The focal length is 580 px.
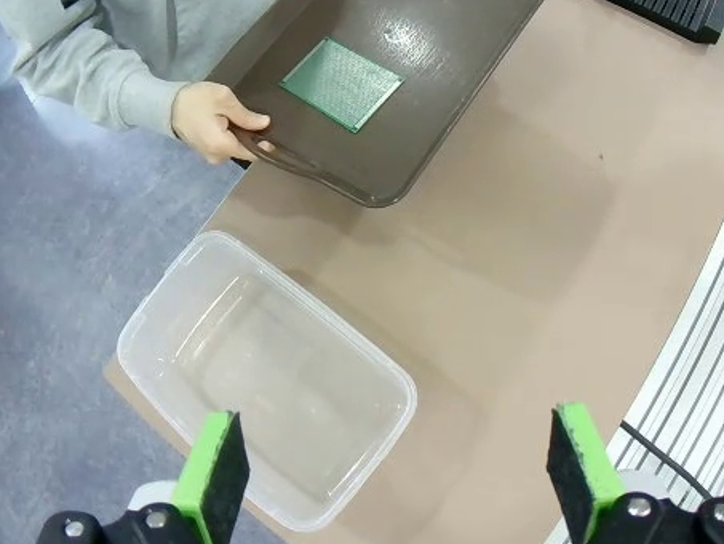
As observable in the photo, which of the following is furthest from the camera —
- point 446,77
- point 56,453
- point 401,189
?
point 56,453

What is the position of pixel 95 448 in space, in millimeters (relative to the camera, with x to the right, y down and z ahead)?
(-842, 559, 1628)

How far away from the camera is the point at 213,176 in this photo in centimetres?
182.4

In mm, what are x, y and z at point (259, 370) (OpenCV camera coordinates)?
(-130, 124, 716)

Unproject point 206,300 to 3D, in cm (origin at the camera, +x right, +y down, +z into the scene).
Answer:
(-20.2, 3.7, 73.5)

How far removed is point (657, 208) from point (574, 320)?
190mm

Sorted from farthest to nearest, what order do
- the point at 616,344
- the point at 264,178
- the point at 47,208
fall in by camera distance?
the point at 47,208
the point at 264,178
the point at 616,344

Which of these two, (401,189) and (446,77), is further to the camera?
(446,77)

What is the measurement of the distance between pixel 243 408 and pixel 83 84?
441 mm

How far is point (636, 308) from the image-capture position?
64.8 cm

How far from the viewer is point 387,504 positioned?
0.64 meters

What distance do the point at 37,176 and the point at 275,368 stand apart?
1.79 m

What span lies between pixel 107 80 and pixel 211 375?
0.39 m

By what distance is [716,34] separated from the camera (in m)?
0.68

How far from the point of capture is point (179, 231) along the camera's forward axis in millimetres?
1788

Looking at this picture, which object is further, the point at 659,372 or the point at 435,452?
the point at 659,372

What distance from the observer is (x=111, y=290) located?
69.85 inches

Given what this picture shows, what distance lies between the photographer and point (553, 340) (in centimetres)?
65.7

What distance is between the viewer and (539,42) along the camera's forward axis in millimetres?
772

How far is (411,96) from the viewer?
0.58 m

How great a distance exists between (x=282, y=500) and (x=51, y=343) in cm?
150.9

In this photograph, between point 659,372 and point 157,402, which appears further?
point 659,372

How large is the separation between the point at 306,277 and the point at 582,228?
358 mm
